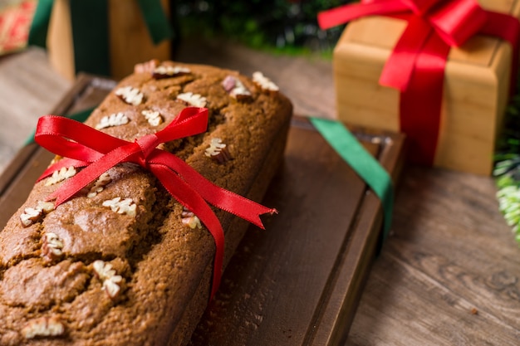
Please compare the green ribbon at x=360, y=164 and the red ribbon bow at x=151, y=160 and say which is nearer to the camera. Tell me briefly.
Should be the red ribbon bow.
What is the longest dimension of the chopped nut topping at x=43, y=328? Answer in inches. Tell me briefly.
Somewhere around 0.7 inches.
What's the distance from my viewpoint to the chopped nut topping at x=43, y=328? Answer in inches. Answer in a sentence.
I'd estimate 18.0 inches.
